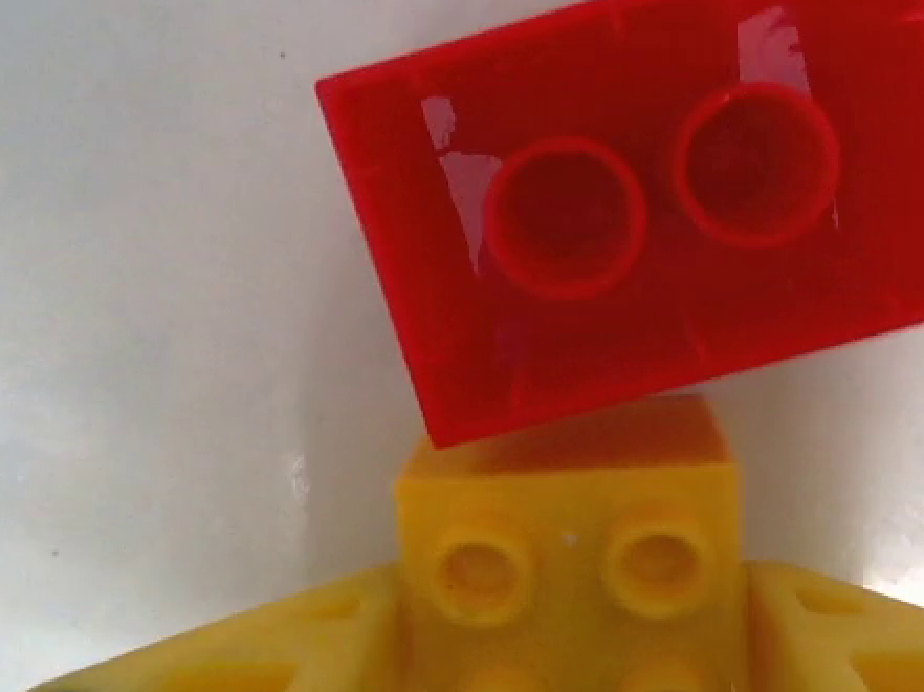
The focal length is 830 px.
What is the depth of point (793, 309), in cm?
7.2
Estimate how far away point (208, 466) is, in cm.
9.7
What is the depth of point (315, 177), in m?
0.089
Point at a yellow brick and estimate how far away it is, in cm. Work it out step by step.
Pixel: (573, 638)
Opposite edges: (405, 615), (740, 597)
Size in pixels = √((740 − 405)² + (615 − 597)²) = 335 px
Actual size ≈ 3.1 cm
Depth = focal length × actual size ÷ size in pixels = 830 × 3.1 ÷ 335 = 7.7 cm
